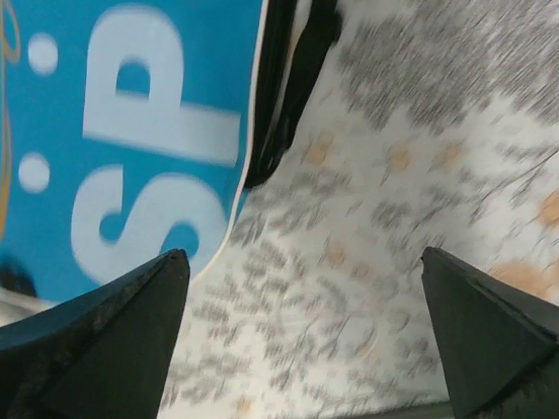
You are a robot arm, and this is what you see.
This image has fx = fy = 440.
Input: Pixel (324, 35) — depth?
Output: 23.5 centimeters
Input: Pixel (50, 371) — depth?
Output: 7.3 centimeters
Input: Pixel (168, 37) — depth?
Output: 24.0 centimeters
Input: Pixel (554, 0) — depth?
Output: 21.3 centimeters
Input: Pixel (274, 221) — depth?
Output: 27.1 centimeters
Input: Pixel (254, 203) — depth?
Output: 27.1 centimeters
